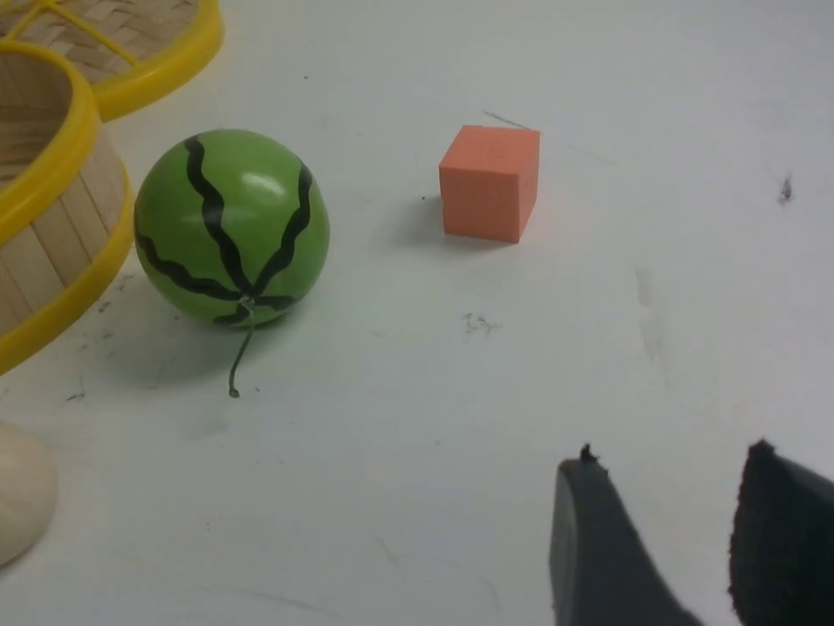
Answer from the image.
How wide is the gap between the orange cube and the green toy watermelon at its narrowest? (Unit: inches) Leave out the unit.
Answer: 2.2
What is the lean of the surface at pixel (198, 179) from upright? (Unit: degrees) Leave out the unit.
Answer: 66
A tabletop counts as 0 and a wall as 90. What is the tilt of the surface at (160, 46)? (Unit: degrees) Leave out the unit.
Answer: 2
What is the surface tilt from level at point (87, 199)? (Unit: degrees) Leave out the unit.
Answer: 85
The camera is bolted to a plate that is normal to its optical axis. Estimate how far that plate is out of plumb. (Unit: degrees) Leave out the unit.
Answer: 44
